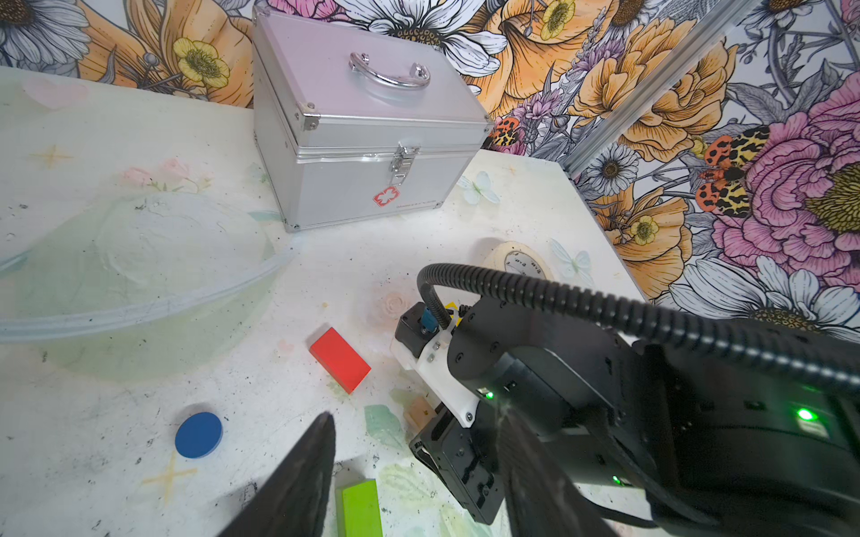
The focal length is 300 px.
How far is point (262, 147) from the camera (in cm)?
39.4
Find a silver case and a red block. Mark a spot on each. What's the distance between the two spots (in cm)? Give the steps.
Silver case: pixel (329, 150), depth ≈ 29.7 cm
Red block: pixel (333, 351), depth ≈ 31.3 cm
Difference across the image ≈ 19.0 cm
Depth difference = 31.3 − 29.7 = 1.6 cm
Straight-line distance = √(difference across the image² + depth difference²) = √(19.0² + 1.6²) = 19.1 cm
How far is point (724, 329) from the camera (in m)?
0.09
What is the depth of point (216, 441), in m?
0.24
